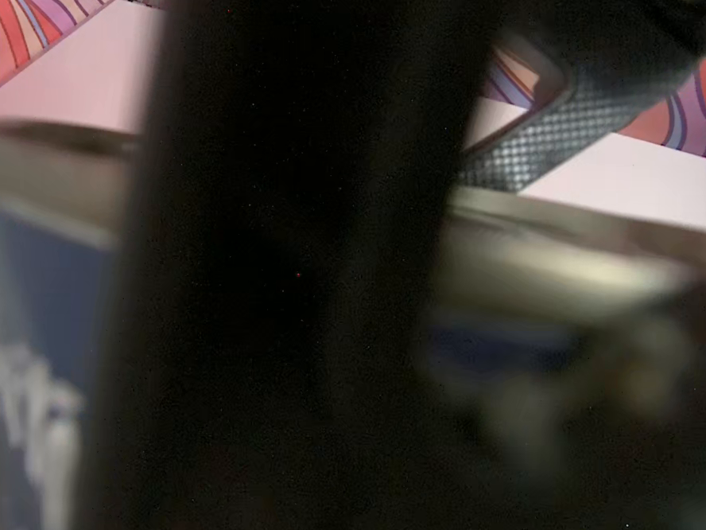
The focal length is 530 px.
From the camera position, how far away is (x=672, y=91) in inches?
4.05

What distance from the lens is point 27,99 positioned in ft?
1.629

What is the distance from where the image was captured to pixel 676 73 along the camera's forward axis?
102 millimetres

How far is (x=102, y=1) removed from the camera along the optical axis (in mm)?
643

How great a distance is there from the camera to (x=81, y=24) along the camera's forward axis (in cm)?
62.4

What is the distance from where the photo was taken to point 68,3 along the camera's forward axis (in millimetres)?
597
